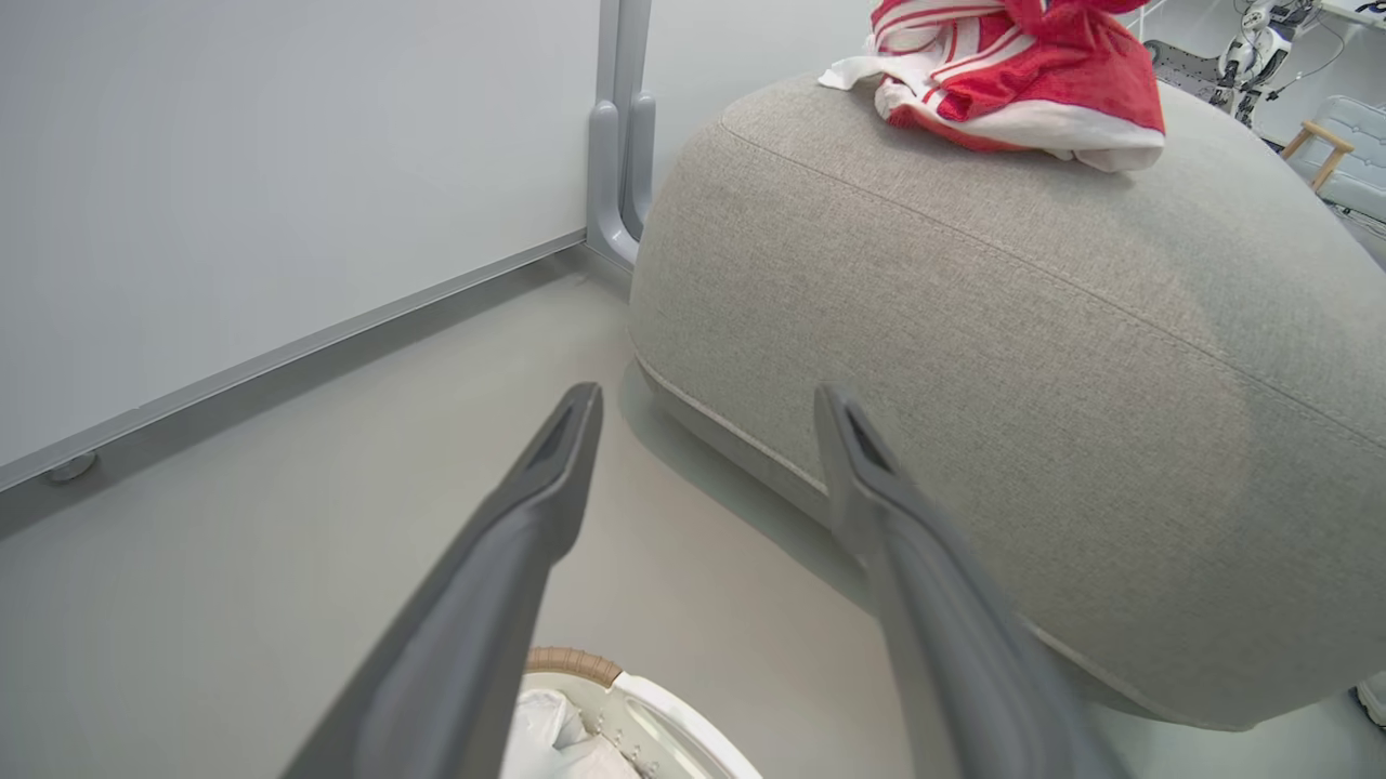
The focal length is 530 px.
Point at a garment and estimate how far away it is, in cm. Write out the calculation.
Location: (1018, 74)
Opposite edges: (826, 86), (1155, 86)
Span in the image = 1155 - 826 = 329 px
Real span ≈ 20.3 cm
Distance from the camera = focal length × real span / span in the image = 530 × 20.3 / 329 = 32.7 cm
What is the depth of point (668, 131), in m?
0.738
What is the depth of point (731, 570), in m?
0.479
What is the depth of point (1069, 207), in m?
0.309
